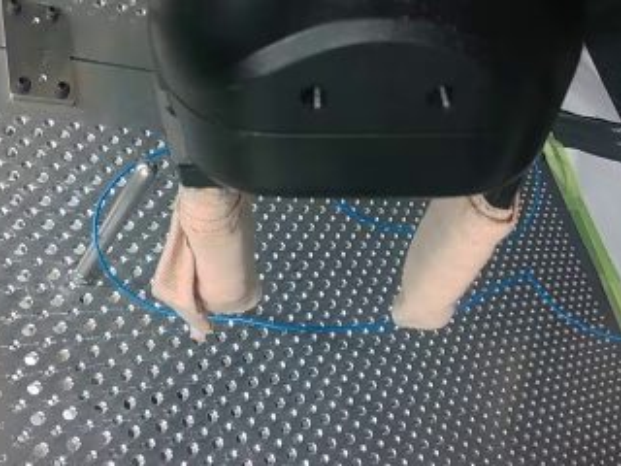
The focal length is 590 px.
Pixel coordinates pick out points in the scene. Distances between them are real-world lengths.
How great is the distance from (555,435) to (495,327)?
0.13m

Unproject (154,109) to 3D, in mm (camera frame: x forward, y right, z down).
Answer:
(539, -142, -112)

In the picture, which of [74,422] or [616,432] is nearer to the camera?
[74,422]

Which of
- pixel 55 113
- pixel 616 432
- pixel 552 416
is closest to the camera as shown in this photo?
pixel 55 113

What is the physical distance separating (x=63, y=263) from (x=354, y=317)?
26.4 centimetres

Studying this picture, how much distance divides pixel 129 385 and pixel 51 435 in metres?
0.06

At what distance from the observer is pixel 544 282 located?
0.75m

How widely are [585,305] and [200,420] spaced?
1.823 feet

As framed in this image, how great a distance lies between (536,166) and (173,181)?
1.843ft

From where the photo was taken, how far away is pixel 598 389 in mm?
713

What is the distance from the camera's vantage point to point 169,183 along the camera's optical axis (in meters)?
0.52

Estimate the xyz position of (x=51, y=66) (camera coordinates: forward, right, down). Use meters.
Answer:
(0.495, -0.217, -0.139)

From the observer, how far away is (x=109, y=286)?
44.5cm

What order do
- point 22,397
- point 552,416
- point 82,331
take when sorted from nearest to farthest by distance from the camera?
point 22,397 < point 82,331 < point 552,416

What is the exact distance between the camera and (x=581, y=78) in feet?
3.62

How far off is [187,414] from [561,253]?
0.57 m

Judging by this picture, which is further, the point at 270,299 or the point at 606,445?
the point at 606,445

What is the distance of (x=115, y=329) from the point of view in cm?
43.2

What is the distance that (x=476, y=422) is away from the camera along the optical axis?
58.5cm

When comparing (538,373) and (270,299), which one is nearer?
(270,299)

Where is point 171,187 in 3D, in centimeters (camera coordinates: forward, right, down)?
(51.5, -12.1, -4.0)

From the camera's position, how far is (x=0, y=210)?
42.8cm

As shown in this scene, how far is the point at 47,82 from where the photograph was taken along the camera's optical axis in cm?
48.8
